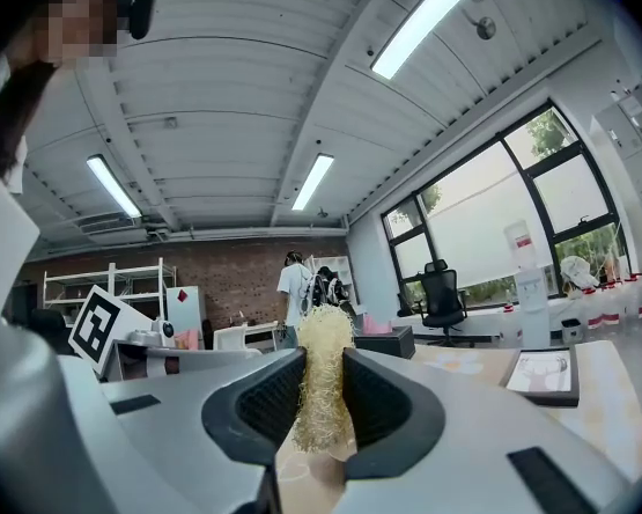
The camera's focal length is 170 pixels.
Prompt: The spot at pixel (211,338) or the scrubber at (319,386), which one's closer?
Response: The scrubber at (319,386)

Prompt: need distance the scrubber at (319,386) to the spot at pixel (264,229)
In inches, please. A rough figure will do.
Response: About 146 in

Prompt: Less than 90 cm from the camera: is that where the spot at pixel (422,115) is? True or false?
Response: False

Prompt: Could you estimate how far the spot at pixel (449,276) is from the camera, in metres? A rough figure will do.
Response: About 2.11 m

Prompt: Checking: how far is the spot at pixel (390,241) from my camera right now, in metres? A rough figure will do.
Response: About 3.63 m

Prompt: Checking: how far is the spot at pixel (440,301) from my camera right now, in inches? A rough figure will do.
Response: About 83 in

